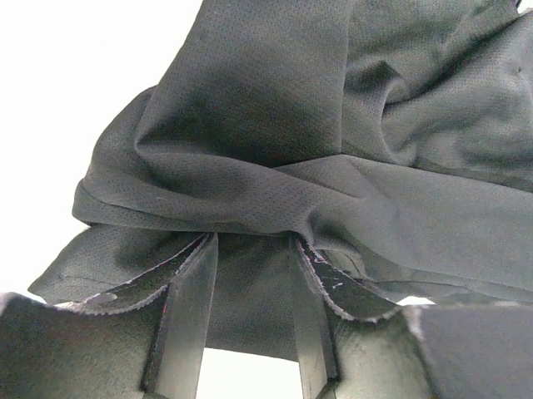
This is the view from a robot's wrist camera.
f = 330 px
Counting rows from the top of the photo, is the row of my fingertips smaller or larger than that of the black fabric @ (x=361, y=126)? larger
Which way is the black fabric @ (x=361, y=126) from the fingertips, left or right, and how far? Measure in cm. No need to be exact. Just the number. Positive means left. -5
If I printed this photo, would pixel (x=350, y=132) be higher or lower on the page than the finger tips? higher
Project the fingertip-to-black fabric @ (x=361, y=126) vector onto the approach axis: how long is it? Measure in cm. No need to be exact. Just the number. 4
